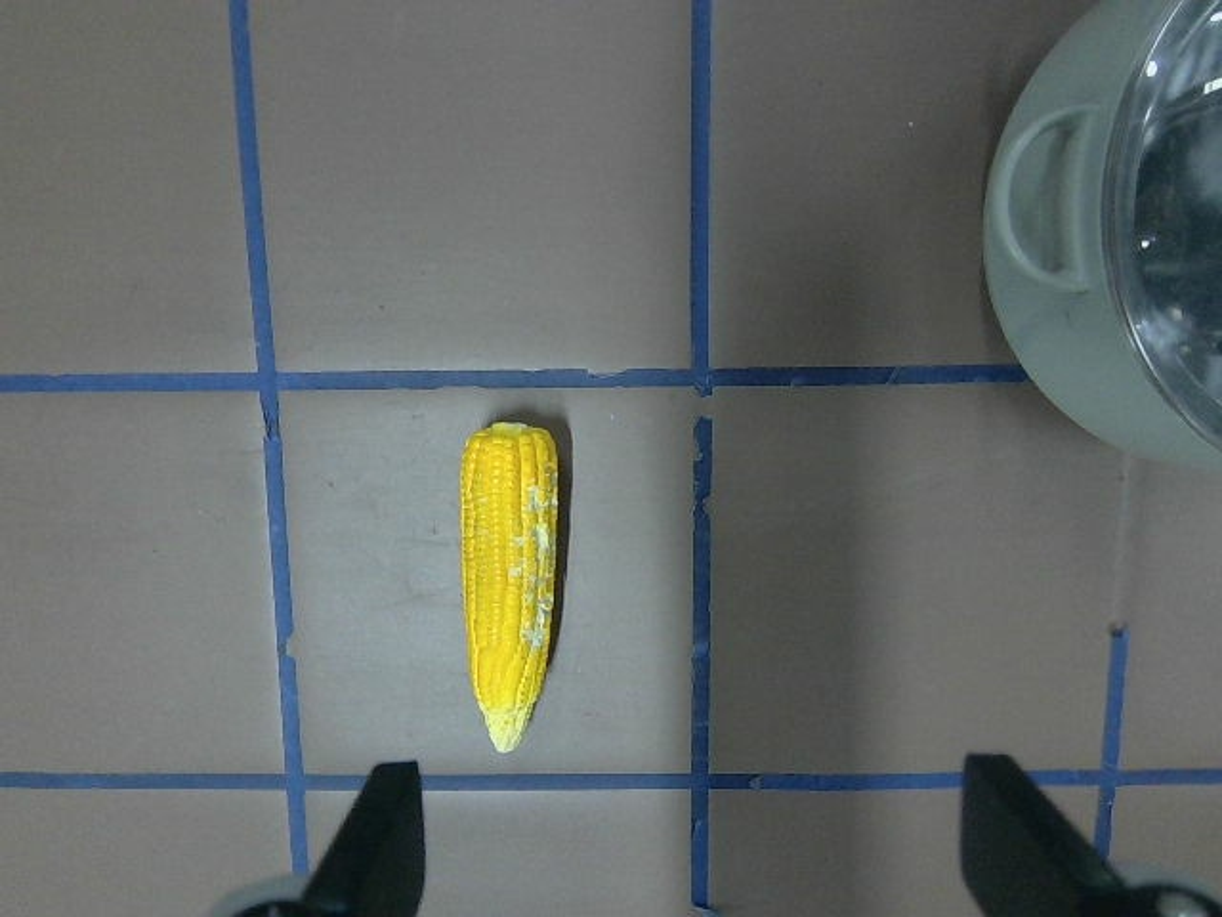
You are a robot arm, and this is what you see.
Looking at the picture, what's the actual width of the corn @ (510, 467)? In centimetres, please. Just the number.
4.7

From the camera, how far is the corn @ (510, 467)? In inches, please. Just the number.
17.7

